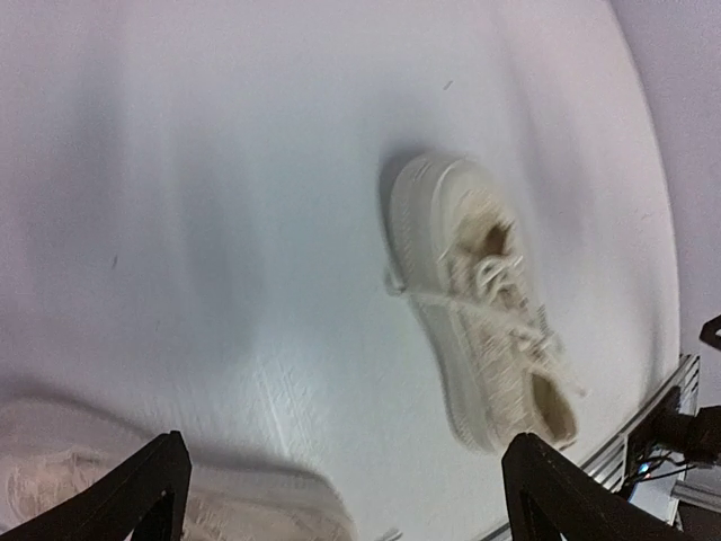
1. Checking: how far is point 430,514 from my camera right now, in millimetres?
284
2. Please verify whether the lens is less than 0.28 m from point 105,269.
Yes.
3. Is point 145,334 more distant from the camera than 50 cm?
No.
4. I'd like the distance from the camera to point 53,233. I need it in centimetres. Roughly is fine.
19
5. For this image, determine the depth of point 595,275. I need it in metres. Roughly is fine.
0.39
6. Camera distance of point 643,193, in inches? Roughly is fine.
18
